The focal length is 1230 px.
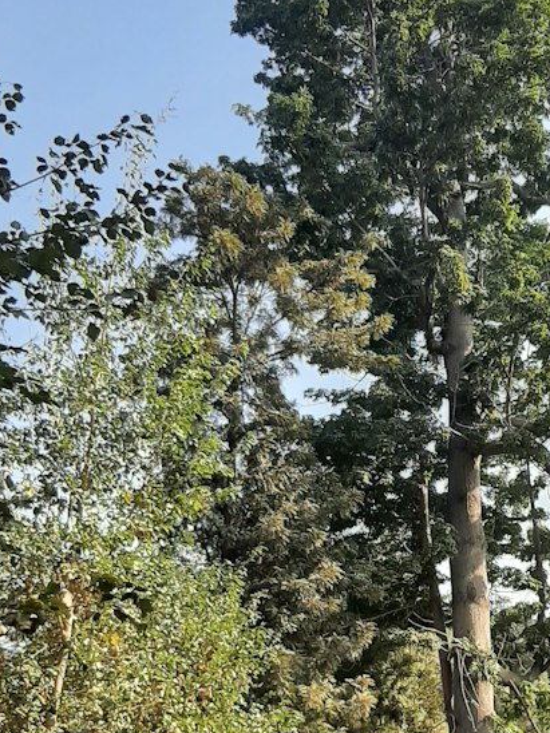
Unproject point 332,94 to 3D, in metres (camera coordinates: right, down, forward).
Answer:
(1.08, -4.74, 22.93)

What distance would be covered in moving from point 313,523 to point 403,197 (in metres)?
6.87

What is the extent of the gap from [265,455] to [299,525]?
1.16m

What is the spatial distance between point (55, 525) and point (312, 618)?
910 cm

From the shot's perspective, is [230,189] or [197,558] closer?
[197,558]

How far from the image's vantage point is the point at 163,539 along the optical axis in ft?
37.6

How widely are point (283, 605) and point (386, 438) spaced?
10.7 ft

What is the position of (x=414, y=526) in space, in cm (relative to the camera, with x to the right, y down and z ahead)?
(251, 288, 2211)

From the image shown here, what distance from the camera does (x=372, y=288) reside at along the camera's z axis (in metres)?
22.2

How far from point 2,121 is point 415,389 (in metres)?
16.6

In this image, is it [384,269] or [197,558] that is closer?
[197,558]

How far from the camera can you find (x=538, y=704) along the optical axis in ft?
70.3

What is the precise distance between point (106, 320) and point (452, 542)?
11.3 m

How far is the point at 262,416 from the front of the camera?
760 inches

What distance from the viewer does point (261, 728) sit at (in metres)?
12.0

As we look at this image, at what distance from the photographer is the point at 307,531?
18548 mm

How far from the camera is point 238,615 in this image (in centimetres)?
1226

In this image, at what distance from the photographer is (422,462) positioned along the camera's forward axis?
72.1 ft

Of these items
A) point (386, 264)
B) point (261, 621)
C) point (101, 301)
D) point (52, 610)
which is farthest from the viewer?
point (386, 264)

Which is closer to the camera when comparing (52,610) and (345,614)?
(52,610)

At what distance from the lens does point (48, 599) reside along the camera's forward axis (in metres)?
4.71

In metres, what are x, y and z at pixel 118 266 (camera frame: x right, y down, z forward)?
(-1.40, -0.87, 11.82)

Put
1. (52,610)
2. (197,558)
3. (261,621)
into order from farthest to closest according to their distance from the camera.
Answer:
1. (261,621)
2. (197,558)
3. (52,610)
